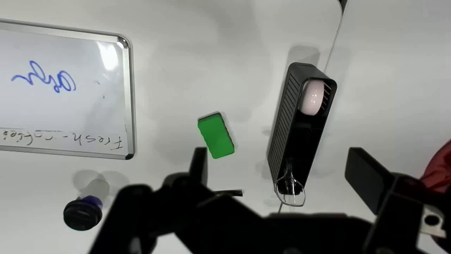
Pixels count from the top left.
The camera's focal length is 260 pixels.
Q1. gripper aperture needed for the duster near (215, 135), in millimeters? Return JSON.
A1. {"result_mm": 60}

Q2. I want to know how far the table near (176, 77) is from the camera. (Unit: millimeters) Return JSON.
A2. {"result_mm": 535}

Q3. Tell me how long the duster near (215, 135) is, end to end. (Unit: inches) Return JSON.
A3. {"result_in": 4.2}

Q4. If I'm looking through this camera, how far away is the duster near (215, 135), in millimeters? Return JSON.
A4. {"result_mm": 582}

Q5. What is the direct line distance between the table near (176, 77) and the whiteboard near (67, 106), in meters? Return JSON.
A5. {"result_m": 0.239}

